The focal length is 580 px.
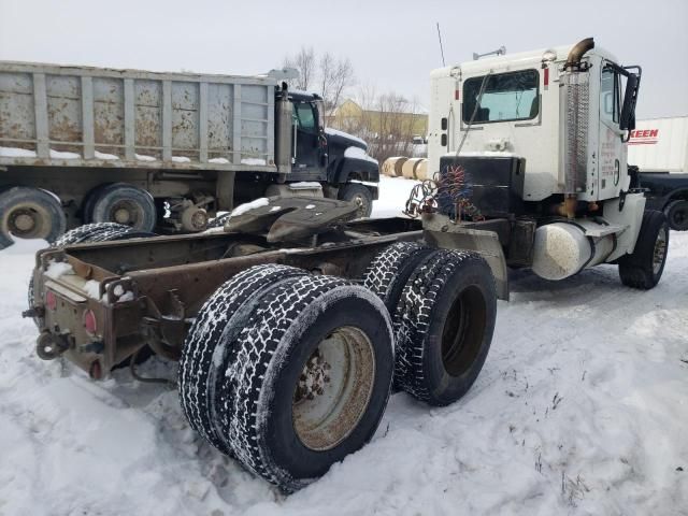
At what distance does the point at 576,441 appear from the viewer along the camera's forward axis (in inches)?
129

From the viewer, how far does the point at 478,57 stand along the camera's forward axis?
6996 mm

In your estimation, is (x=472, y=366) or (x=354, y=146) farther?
(x=354, y=146)

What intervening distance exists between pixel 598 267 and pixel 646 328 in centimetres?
333

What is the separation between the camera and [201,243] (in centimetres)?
436

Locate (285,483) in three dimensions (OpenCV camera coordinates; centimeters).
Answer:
(-27, 102, 263)

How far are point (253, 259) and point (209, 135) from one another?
25.0 ft

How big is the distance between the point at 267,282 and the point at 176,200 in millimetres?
8479

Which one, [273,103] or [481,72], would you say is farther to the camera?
[273,103]

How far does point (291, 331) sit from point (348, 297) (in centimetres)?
39

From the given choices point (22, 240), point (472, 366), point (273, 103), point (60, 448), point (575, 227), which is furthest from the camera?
point (273, 103)

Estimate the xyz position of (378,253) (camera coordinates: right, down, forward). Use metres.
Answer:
(0.25, -0.03, 4.16)

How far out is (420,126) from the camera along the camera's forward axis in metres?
48.8

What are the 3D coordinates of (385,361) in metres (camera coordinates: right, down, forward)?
(0.22, 0.55, 3.08)

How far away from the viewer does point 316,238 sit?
13.1ft

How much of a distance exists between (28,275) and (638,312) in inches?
265

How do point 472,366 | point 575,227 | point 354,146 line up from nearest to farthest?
point 472,366 < point 575,227 < point 354,146

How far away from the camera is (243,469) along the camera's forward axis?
9.39 ft

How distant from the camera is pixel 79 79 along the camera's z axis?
9.10 m

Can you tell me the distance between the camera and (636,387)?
4.00m

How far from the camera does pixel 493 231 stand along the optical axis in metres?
5.74

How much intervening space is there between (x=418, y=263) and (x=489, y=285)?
61 cm

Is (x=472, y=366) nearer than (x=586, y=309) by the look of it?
Yes
